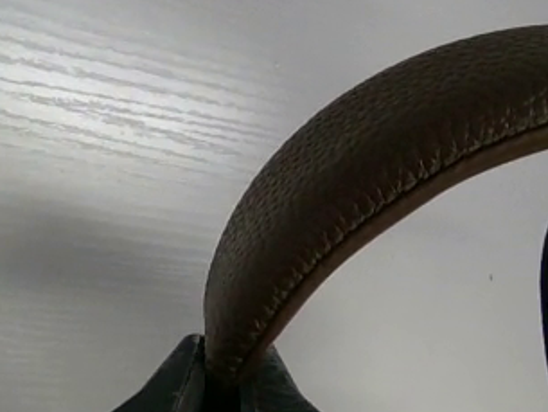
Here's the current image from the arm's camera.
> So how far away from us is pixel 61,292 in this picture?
0.245 m
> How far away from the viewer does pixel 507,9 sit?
0.380 m
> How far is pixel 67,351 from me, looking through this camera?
0.246 m
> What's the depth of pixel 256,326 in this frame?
0.110 m
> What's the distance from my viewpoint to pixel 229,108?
0.284 m
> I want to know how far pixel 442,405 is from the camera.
0.355 m
